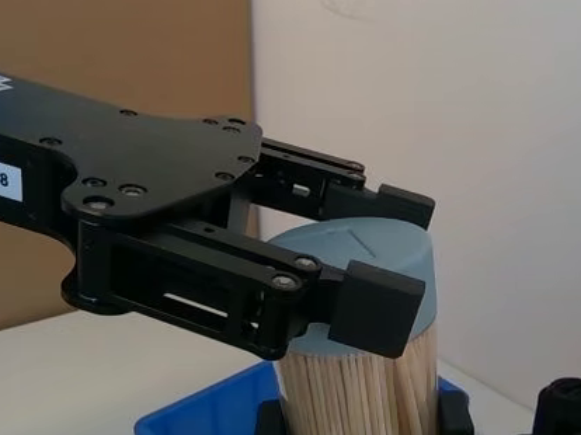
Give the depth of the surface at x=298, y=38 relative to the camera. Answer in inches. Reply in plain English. In camera coordinates, the surface at x=298, y=38 has a depth of 29.9 in.
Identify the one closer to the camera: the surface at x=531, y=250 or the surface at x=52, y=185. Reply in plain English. Between the surface at x=531, y=250 and the surface at x=52, y=185, the lens is nearest to the surface at x=52, y=185.
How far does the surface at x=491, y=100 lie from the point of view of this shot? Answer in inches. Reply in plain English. The surface at x=491, y=100 sits 20.7 in from the camera.
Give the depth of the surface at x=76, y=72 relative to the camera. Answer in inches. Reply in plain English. The surface at x=76, y=72 appears at a camera distance of 28.5 in.
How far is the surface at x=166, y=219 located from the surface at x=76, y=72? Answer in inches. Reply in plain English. Straight-line distance, the surface at x=166, y=219 to the surface at x=76, y=72: 26.3 in.
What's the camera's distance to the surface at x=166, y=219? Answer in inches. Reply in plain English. Looking through the camera, the surface at x=166, y=219 is about 5.0 in away.
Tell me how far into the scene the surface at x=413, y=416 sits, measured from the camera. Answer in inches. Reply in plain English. Seen from the camera, the surface at x=413, y=416 lies at a depth of 5.5 in.
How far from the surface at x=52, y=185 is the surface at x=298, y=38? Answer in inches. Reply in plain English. The 3D distance between the surface at x=298, y=38 and the surface at x=52, y=185 comes to 26.0 in.
